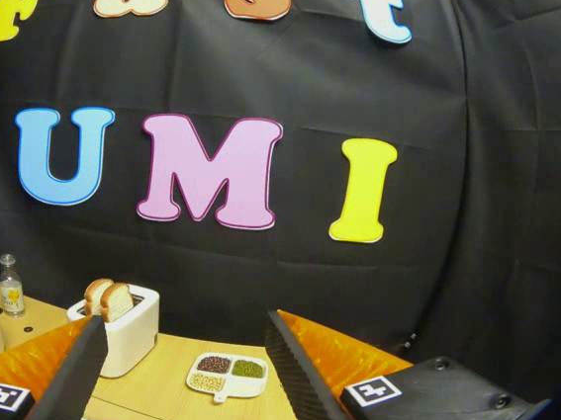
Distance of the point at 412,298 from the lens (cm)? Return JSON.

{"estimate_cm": 92.2}

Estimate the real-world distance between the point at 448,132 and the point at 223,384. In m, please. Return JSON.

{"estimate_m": 0.955}

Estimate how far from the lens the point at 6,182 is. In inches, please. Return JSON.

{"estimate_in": 26.6}

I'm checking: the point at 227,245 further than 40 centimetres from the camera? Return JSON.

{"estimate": true}

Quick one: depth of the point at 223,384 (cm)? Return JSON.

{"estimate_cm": 53.2}

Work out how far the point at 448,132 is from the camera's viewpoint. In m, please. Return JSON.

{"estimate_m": 0.868}

